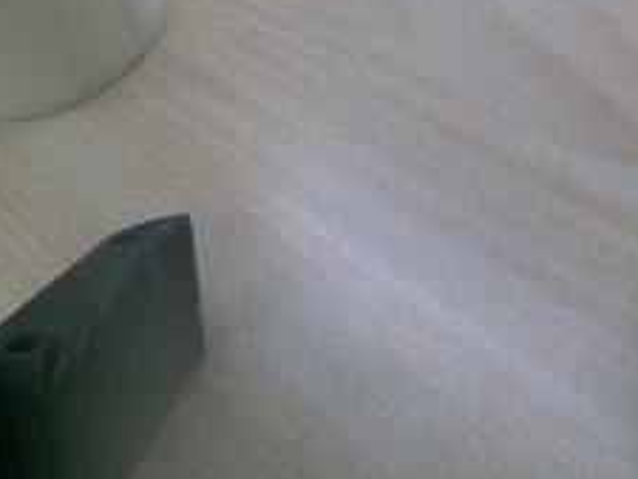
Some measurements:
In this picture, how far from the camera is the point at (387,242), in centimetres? Roughly 11.0cm.
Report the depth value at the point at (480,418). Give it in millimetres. Looks like 95mm.
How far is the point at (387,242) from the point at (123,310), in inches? My estimate is 2.0in.
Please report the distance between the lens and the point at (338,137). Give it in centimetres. 12.1cm, roughly.
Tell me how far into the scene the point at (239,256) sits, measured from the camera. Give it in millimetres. I'd estimate 113mm.
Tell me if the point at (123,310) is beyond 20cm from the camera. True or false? false
